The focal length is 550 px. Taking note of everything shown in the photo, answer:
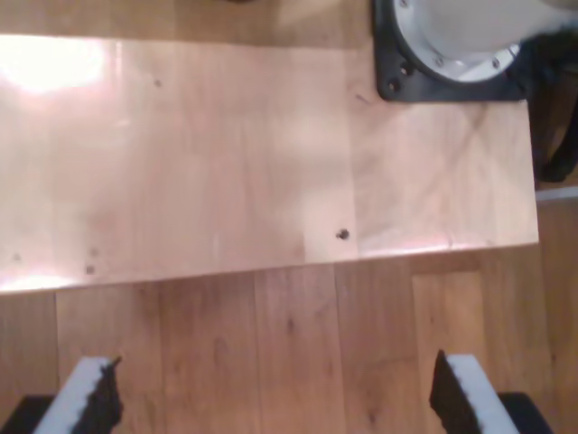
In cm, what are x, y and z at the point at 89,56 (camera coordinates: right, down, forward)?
(-13.2, -10.9, 36.7)

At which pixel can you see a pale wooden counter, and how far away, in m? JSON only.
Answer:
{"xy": [226, 154], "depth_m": 0.393}

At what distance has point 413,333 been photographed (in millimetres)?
1244

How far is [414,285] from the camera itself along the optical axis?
125.0cm

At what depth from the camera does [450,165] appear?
45.3 cm

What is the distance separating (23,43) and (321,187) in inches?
8.72

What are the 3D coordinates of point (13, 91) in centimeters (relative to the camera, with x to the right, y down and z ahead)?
(-17.5, -8.2, 35.1)

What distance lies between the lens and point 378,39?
43.2 centimetres

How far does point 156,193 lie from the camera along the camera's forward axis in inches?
14.83

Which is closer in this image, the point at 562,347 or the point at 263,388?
the point at 263,388

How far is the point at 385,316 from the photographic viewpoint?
122.6 centimetres

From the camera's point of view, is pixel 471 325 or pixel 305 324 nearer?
pixel 305 324

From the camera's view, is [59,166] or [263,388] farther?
[263,388]

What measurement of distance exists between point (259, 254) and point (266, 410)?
2.707ft

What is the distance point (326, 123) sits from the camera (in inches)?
16.51

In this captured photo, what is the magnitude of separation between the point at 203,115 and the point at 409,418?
1036 mm

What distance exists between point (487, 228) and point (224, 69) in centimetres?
24.9

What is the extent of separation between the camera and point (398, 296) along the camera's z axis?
123.8 centimetres
